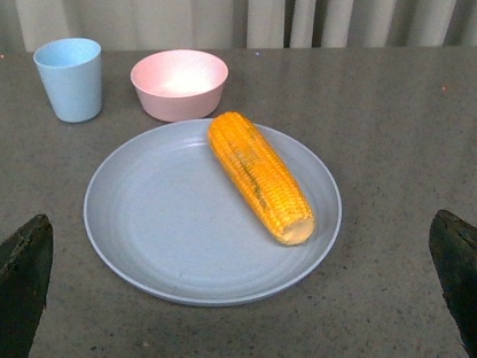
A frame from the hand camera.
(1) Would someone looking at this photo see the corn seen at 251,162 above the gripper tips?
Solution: Yes.
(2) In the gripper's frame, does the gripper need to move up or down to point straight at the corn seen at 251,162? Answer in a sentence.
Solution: In the tool frame, pointing straight at the corn seen at 251,162 requires the gripper to move down.
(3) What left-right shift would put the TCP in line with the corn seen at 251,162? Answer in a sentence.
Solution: The lateral shift required before the jaws line up with the corn seen at 251,162 is 35 mm right.
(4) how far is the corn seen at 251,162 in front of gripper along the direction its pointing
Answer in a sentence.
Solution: In the gripper's forward direction, the gap from the tips to the corn seen at 251,162 measures 261 mm.
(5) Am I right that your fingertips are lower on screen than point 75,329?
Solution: No.
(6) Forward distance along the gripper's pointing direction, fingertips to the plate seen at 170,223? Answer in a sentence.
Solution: Along where the gripper points, the separation between its tips and the plate seen at 170,223 is 234 mm.
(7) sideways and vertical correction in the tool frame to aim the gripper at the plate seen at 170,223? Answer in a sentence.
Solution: Aligning the claw with the plate seen at 170,223 in the end effector's frame takes 37 mm left and 214 mm down.
